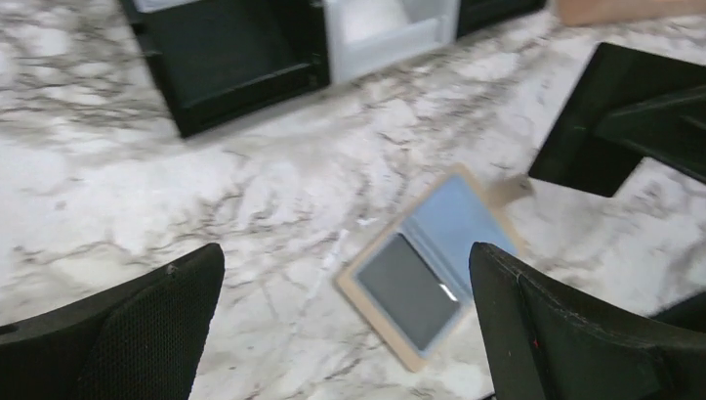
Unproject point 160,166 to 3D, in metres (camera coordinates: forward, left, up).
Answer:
(0.315, 0.141, 0.024)

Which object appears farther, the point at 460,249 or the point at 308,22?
the point at 460,249

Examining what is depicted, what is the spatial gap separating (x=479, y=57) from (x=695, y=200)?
315mm

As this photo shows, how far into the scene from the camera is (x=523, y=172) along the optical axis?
0.409 metres

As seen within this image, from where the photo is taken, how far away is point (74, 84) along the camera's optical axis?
0.305 metres

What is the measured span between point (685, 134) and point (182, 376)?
239 mm

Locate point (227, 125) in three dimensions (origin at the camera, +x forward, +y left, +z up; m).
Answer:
(0.332, 0.098, 0.058)

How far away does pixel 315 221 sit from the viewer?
1.126ft

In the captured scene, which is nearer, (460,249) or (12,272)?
(12,272)

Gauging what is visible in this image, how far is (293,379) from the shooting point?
32.2 centimetres

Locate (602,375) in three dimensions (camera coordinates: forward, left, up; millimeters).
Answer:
(67, -41, -29)

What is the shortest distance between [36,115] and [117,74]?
0.059 metres

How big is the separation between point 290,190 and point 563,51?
334 mm

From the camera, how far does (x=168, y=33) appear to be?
1.069 ft

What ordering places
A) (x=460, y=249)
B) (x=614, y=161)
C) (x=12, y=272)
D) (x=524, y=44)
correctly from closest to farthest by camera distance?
(x=614, y=161), (x=12, y=272), (x=460, y=249), (x=524, y=44)

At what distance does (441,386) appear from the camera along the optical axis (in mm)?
355

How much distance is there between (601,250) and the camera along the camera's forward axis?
1.395 feet

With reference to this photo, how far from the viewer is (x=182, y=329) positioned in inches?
4.53

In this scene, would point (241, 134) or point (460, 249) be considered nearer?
point (241, 134)

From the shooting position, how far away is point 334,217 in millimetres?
348

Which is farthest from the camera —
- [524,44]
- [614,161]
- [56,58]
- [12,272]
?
[524,44]

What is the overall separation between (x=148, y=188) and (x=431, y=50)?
0.894ft

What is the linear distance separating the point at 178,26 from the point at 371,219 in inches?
8.44
